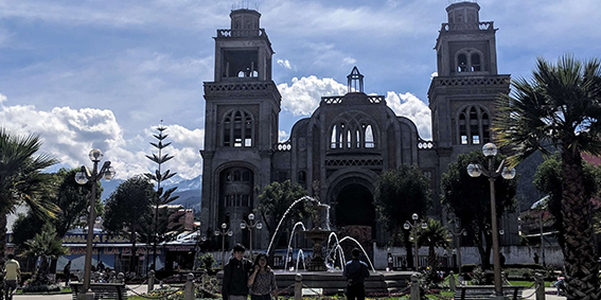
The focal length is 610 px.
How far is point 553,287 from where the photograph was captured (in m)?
32.0

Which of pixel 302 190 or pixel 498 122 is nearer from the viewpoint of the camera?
pixel 498 122

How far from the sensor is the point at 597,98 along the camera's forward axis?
44.9 feet

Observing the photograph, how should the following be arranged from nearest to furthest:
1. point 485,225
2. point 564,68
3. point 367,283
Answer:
point 564,68 → point 367,283 → point 485,225

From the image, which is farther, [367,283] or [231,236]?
[231,236]

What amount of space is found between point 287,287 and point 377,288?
361 cm

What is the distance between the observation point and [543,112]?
14.0 metres

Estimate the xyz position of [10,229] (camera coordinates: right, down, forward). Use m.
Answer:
(-32.62, 8.92, 68.09)

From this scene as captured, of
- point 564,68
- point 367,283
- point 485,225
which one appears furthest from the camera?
point 485,225

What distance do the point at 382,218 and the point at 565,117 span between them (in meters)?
41.6

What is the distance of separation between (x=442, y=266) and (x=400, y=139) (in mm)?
14780

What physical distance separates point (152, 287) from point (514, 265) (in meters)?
31.9

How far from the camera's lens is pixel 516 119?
46.9ft

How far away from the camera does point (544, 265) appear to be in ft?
159

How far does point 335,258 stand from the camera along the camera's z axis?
131 ft

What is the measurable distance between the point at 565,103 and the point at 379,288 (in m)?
11.5

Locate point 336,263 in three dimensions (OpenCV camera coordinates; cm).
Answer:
(245, 772, 4174)

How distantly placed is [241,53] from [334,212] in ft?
70.4

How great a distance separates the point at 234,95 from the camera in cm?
6519

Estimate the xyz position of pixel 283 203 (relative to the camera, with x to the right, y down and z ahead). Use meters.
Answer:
(-1.52, 4.70, 54.22)

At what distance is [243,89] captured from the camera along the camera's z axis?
65.1 m

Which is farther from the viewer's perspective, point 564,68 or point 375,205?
point 375,205

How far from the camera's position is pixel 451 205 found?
5004 centimetres
